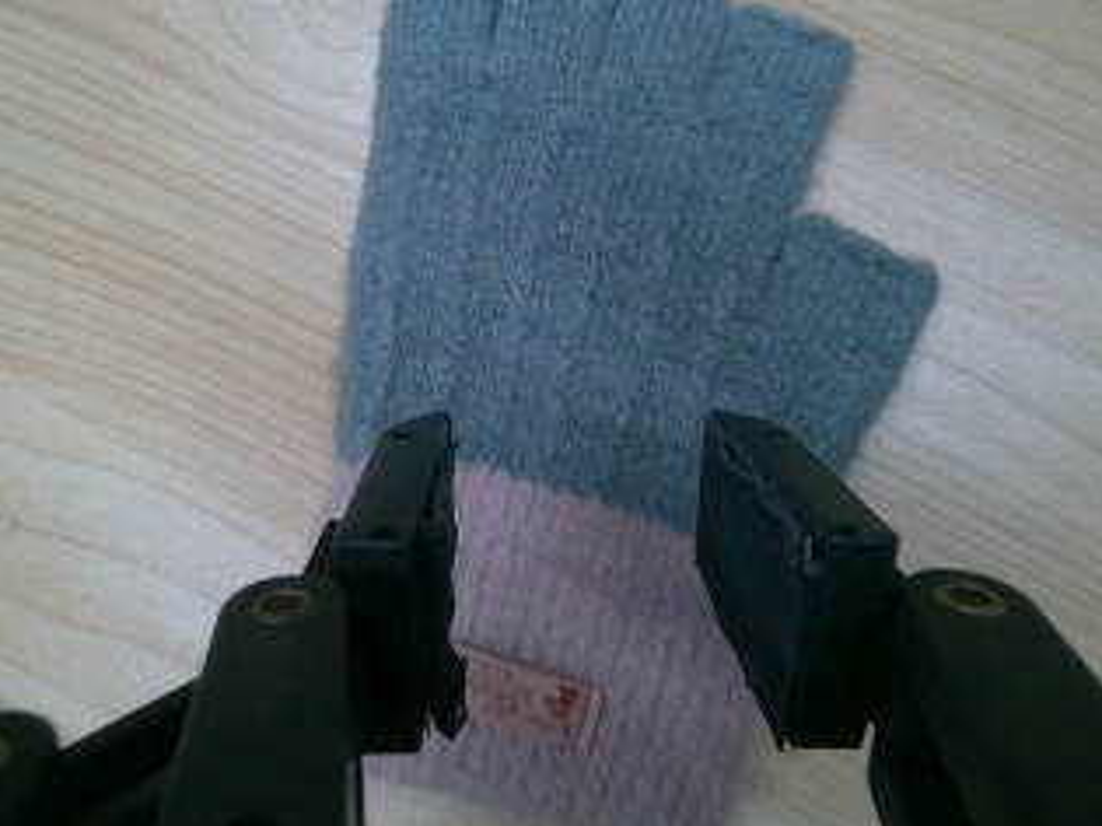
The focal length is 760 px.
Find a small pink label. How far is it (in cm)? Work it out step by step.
Pixel: (526, 698)
Opposite edges: (513, 726), (532, 666)
Apparent span = sqrt((532 - 513)^2 + (726 - 666)^2) = 63 px
Real span: about 1.2 cm
Distance from the camera = focal length * real span / apparent span = 760 * 1.2 / 63 = 14.5 cm
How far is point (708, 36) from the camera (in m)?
0.149
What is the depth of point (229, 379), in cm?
15.4
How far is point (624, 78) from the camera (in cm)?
15.0
